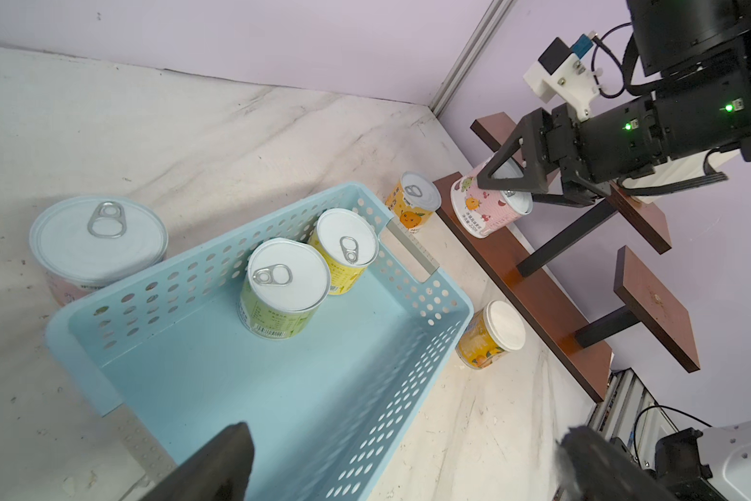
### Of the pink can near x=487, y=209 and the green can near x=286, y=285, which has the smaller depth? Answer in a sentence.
Looking at the pink can near x=487, y=209 and the green can near x=286, y=285, the camera sits closer to the green can.

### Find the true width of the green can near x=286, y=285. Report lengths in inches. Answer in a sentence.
To grasp the green can near x=286, y=285, the gripper must open about 2.7 inches.

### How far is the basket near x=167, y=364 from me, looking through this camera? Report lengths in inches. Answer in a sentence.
The basket near x=167, y=364 lies at roughly 10.5 inches from the camera.

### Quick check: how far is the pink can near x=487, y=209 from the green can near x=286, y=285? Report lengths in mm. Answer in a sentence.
The Euclidean distance from the pink can near x=487, y=209 to the green can near x=286, y=285 measures 222 millimeters.

